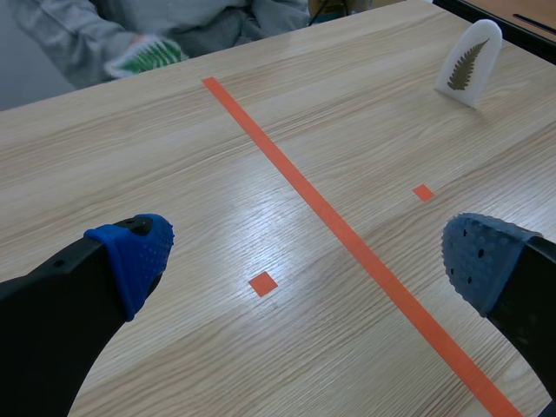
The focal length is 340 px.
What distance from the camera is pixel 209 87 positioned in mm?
465

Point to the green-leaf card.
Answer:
(148, 56)

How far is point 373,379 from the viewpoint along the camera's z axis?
26.3 centimetres

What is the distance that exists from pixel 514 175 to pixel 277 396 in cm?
35.5

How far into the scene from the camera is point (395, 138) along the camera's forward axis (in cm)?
41.9

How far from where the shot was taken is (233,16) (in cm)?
62.8

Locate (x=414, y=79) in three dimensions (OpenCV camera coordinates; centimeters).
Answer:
(19.4, -19.6, 49.1)

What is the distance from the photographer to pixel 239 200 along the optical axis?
14.06 inches

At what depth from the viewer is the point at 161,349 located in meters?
0.269

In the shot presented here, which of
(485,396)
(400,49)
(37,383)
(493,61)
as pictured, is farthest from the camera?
(400,49)

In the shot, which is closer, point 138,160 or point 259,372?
point 259,372

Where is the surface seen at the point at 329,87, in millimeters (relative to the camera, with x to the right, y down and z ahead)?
(68, -177, 474)

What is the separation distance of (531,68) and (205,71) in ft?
1.620

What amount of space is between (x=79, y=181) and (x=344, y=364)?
0.322 metres

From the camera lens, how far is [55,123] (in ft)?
1.355

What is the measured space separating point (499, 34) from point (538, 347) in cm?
43.4

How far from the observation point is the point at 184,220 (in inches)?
13.40
